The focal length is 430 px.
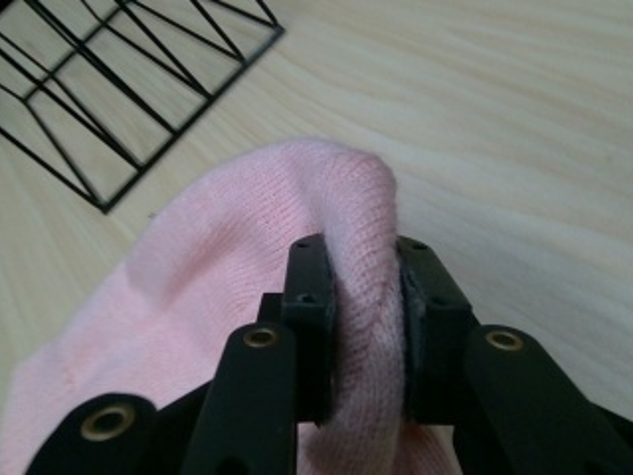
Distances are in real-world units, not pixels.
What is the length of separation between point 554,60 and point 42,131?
34.9 centimetres

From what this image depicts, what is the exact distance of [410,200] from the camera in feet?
0.62

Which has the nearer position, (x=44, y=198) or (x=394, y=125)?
(x=394, y=125)

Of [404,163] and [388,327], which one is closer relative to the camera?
[388,327]

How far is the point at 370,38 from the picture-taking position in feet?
0.79

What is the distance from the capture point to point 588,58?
18.6 centimetres

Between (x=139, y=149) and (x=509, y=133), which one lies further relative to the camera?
(x=139, y=149)

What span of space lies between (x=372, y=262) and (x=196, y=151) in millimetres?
193

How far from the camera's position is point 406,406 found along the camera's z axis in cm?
8.3

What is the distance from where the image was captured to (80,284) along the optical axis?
0.24 metres

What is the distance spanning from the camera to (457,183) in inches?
7.21

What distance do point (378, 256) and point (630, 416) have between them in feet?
0.34

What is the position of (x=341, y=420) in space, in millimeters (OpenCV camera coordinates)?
(5, 34, 80)

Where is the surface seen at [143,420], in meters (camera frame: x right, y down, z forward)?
(-0.022, 0.024, 0.055)

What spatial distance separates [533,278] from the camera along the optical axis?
0.16 meters

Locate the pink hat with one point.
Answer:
[192, 287]

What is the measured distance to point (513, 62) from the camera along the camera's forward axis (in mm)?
200

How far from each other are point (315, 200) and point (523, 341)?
63 millimetres
